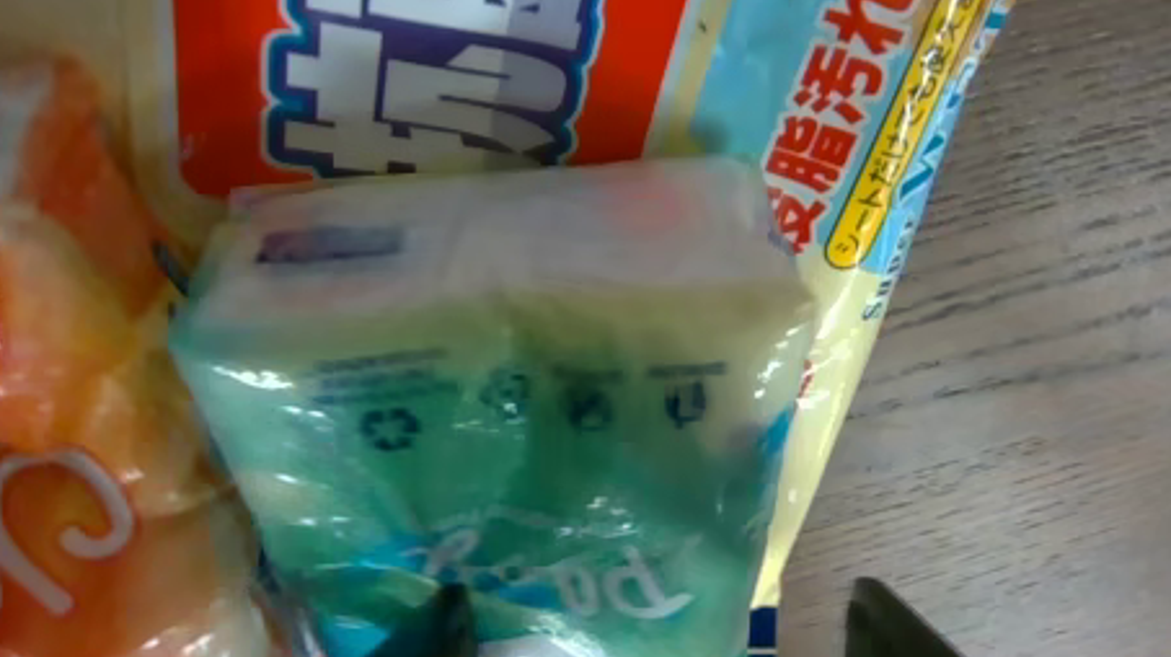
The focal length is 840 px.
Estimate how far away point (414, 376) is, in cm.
6.2
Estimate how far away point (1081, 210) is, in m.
0.135
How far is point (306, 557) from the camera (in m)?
0.070
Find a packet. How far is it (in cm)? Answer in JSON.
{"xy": [489, 353], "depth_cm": 6.3}
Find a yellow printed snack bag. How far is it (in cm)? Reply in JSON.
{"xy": [339, 19], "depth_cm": 7.3}
